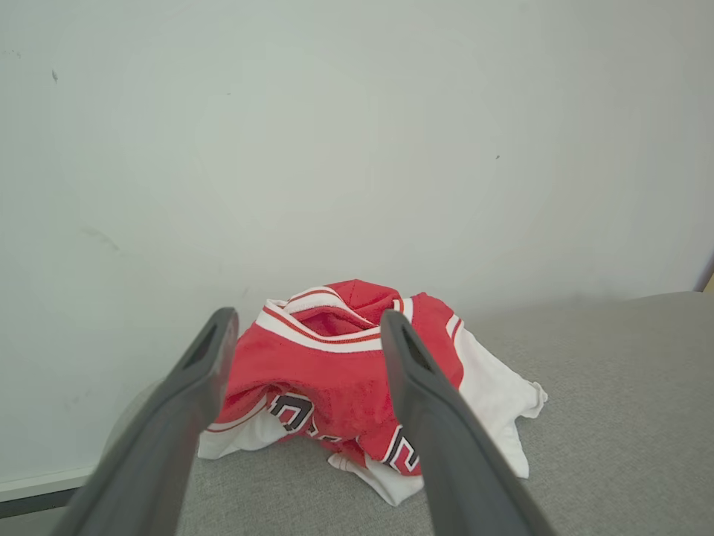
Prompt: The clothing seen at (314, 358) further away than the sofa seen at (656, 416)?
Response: nope

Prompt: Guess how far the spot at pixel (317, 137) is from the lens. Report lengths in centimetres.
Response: 42.9

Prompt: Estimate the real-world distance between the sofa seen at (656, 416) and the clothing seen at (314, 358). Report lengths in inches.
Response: 12.3

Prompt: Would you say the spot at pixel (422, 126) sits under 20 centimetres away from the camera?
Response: nope

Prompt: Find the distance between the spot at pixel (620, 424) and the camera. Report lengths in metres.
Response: 0.310

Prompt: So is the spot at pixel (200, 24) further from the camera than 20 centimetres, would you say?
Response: yep

